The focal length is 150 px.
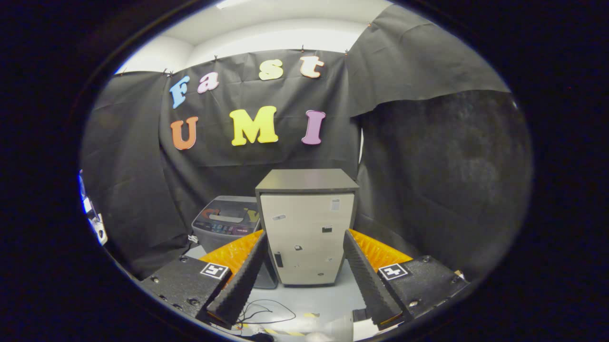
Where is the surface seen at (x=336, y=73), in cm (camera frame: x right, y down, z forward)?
(21.6, -90.1, 95.3)

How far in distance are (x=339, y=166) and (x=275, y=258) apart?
845 millimetres

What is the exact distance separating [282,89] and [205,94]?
662 millimetres

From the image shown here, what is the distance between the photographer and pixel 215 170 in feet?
3.520

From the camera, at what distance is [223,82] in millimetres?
868

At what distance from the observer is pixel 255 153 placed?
3.537ft

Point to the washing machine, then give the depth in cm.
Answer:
(223, 223), 64.3 cm

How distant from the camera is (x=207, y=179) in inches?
42.74

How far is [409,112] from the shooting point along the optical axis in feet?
1.829

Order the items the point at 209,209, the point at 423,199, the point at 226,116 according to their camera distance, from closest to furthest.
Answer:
the point at 423,199 → the point at 209,209 → the point at 226,116

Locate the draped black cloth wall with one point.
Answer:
(138, 190)

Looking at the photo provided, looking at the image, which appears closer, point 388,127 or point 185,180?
point 388,127

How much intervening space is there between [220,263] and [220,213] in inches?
32.42

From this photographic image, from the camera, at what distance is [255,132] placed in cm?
102.9

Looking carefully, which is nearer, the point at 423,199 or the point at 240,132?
the point at 423,199

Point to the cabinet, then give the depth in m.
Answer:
[307,228], 0.588 m

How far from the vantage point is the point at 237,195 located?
1.162 meters

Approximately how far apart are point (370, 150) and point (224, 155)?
1.076 m

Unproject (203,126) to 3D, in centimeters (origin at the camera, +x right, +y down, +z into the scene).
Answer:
(-83.7, -42.3, 95.3)

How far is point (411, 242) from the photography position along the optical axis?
61.3 centimetres

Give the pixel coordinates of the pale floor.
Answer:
(309, 299)
